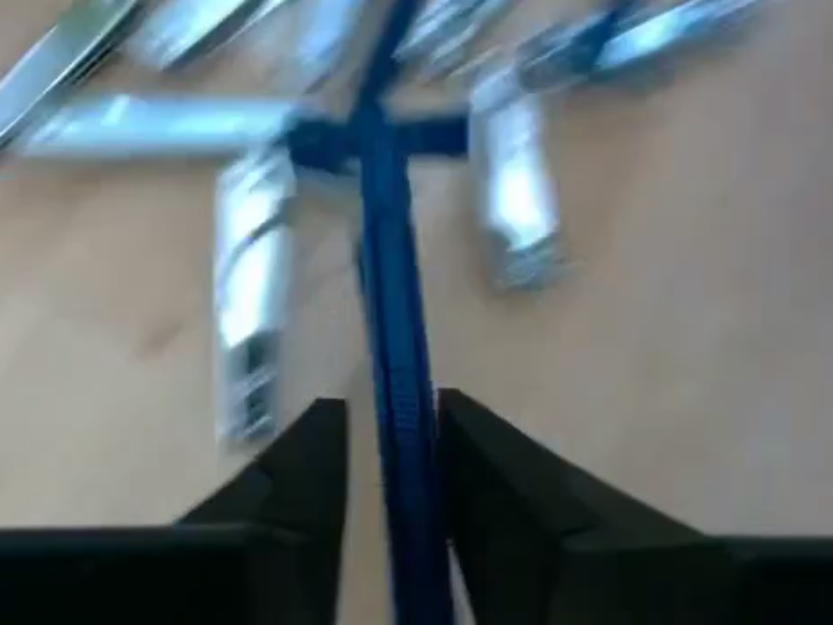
What about the dark blue razor near (388, 284), within 1 centimeter of the jaw tips?
No

